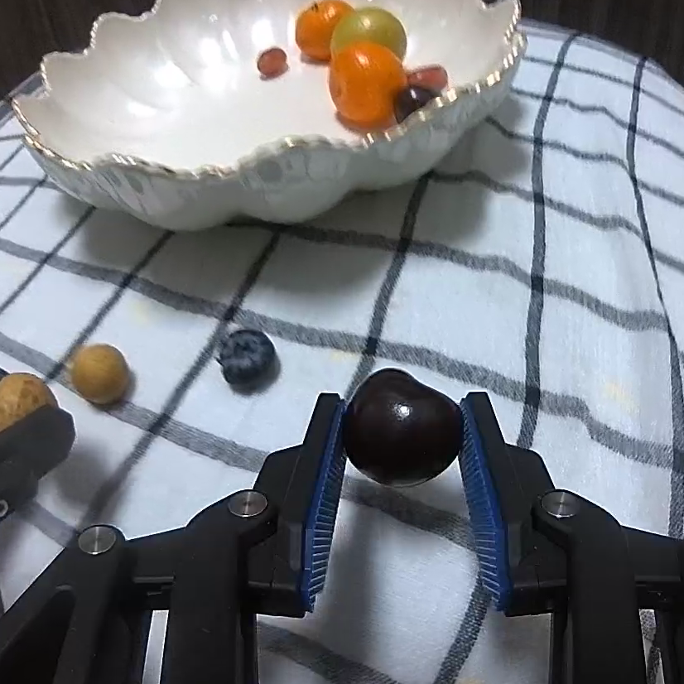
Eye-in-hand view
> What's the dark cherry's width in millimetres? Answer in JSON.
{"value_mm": 27}
